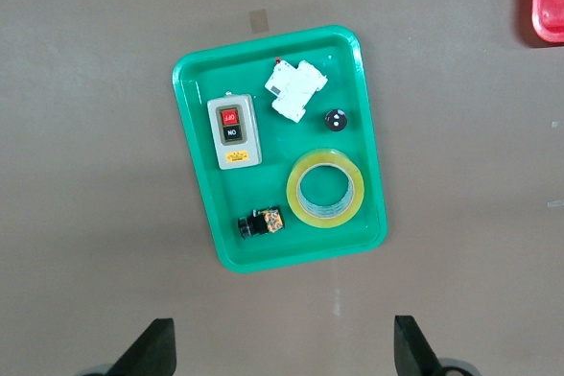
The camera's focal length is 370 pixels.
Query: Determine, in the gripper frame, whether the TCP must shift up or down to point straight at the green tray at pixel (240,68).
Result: up
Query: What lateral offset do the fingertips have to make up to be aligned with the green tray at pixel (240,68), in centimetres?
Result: 9.1cm to the left
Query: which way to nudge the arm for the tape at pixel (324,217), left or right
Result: right
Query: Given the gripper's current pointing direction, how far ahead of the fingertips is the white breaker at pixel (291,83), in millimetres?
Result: 361mm
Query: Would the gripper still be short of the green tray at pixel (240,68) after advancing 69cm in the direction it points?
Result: no
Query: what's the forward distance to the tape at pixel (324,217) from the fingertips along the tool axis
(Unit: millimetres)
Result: 380mm
